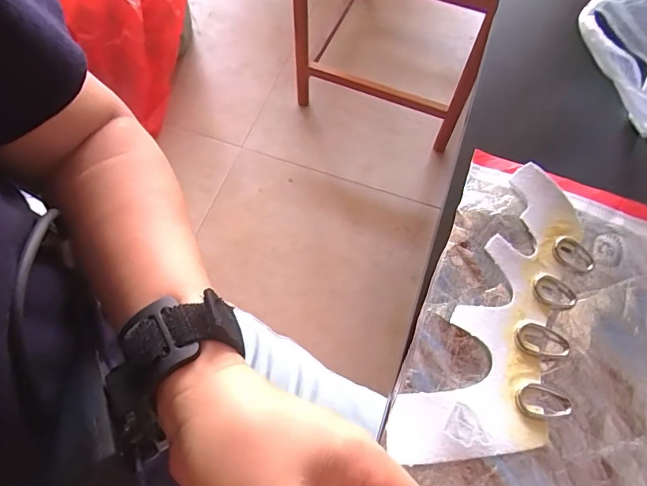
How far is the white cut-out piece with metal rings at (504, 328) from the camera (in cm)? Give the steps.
Edge pixels: (553, 180), (403, 465)
Real size ≈ 20.3 cm
Size in pixels = √((553 − 403)² + (465 − 180)²) = 322 px
Focal length ≈ 450 px
Depth = focal length × real size / size in pixels = 450 × 20.3 / 322 = 28.4 cm
